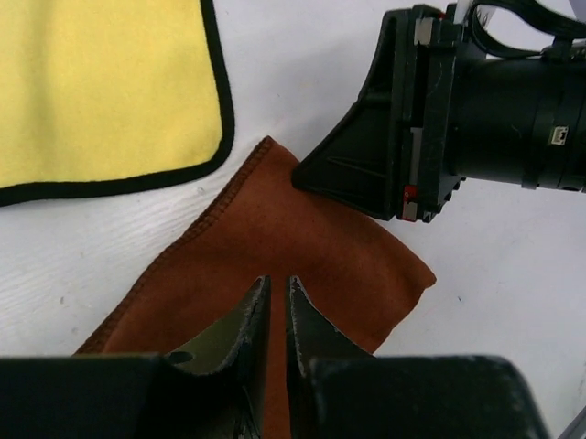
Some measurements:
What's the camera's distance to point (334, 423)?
30 millimetres.
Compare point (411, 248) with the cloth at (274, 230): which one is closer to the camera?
The cloth at (274, 230).
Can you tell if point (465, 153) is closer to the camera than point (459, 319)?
Yes.
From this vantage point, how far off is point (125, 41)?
224 millimetres.
